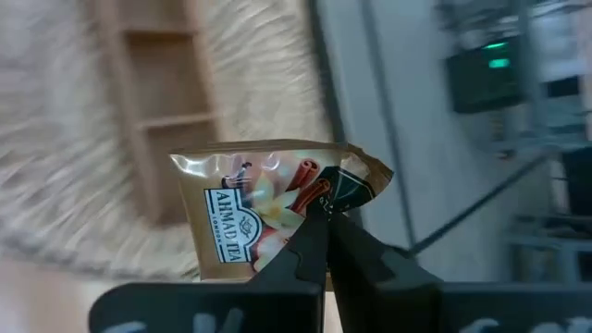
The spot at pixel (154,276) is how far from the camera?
approx. 10.9 in

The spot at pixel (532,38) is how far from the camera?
approx. 81.9 in

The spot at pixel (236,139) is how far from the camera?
approx. 13.3 in

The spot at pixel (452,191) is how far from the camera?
approx. 91.5 in

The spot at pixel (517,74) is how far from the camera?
approx. 83.0 in

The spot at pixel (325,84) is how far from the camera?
approx. 16.6 in

